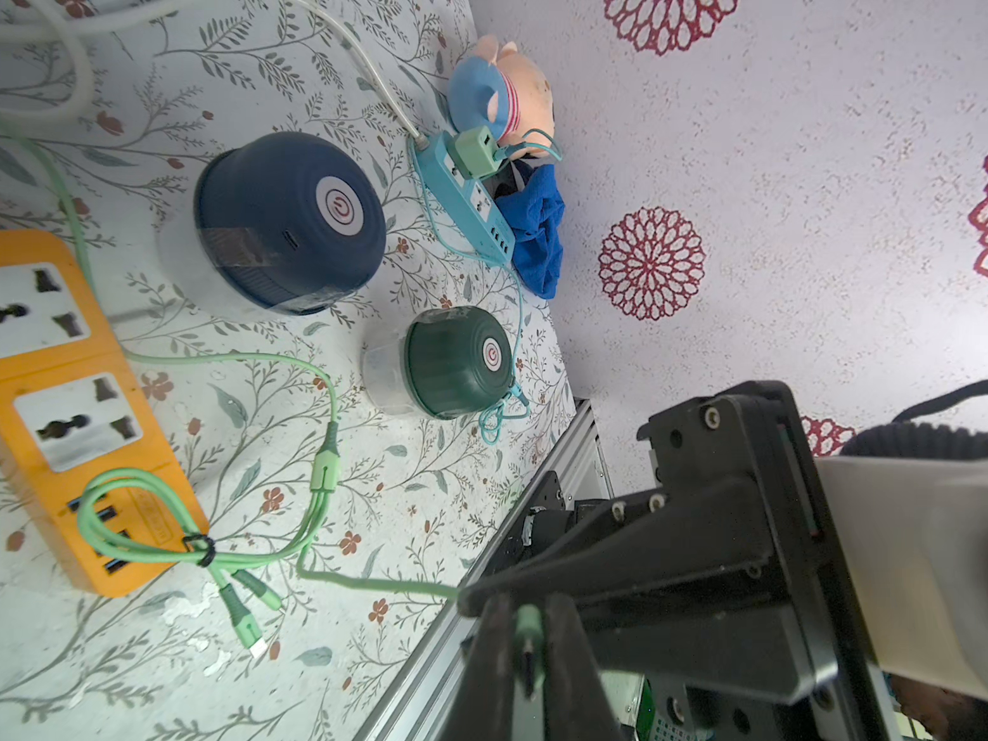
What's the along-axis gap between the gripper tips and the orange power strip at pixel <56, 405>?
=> 98 millimetres ahead.
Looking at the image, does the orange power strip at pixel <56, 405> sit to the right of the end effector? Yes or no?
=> no
